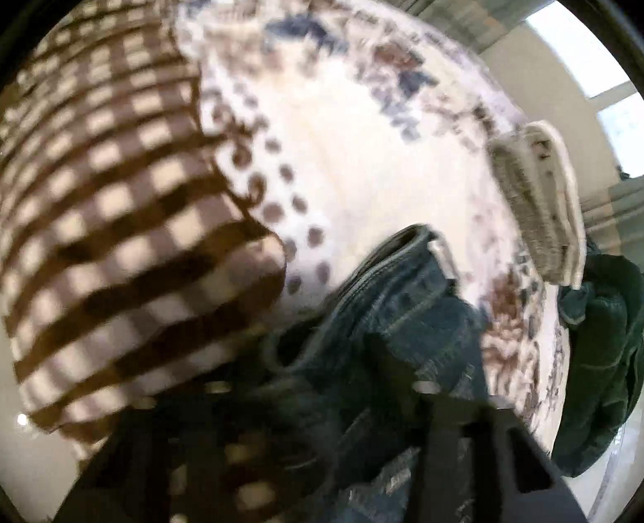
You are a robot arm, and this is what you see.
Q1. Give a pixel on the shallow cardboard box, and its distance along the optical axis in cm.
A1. No shallow cardboard box in view, so I can't say.

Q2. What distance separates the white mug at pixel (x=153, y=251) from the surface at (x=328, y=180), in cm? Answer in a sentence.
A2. I can't find the white mug in this picture.

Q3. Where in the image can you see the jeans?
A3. (x=401, y=306)

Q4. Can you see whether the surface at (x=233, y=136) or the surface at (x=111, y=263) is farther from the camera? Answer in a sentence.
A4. That's the surface at (x=233, y=136).

